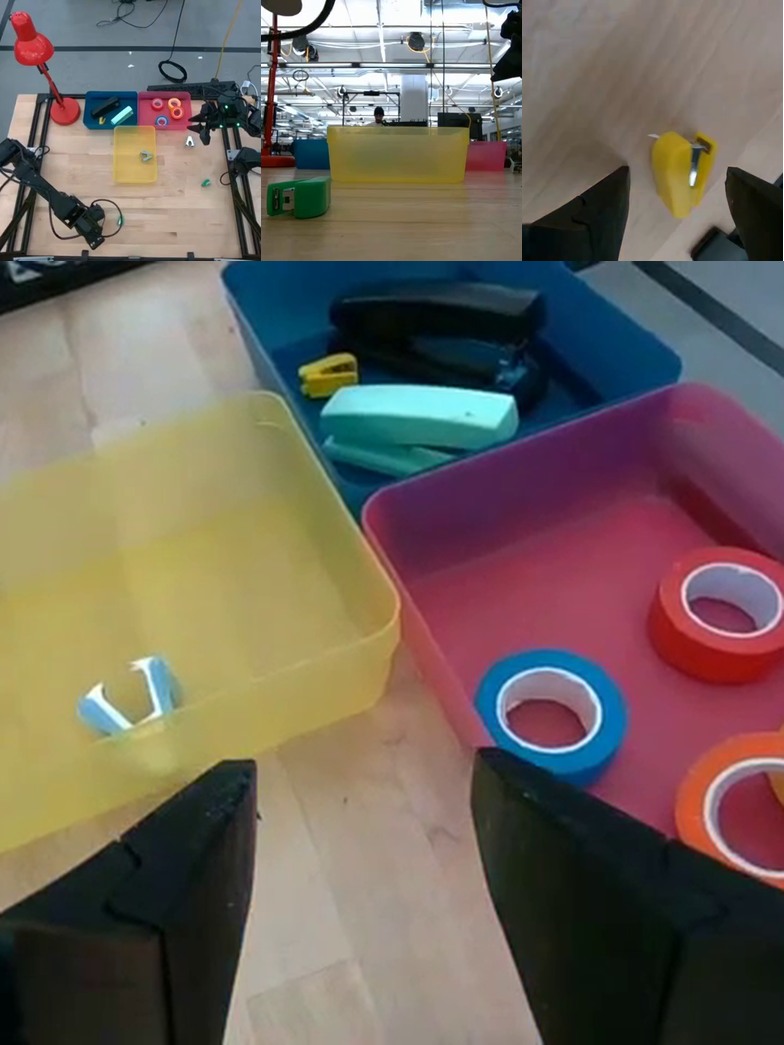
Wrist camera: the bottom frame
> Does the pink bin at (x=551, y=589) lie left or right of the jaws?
right
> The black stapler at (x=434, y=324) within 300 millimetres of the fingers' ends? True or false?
false
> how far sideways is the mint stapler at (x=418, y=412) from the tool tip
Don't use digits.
right fifty-seven millimetres
